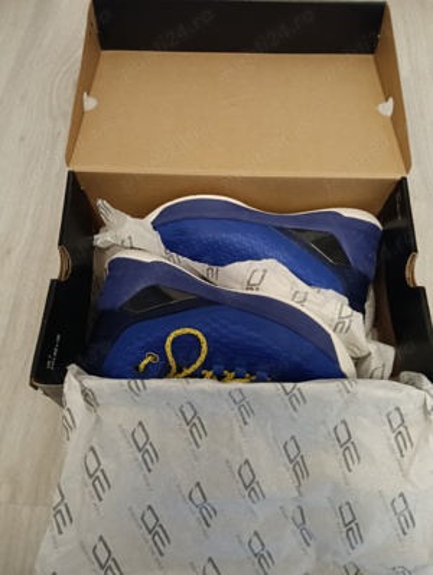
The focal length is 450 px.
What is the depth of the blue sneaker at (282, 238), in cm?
49.9
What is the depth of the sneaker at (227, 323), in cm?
46.1
